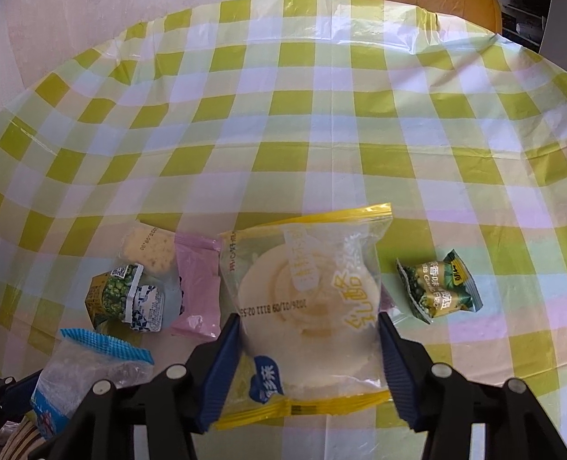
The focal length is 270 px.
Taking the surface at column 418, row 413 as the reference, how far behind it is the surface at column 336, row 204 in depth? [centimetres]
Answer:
17.9
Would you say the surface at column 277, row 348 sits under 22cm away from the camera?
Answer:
yes
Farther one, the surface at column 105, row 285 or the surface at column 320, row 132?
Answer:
surface at column 320, row 132
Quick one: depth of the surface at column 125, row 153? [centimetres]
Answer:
33.4
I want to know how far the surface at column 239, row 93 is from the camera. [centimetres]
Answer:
36.5
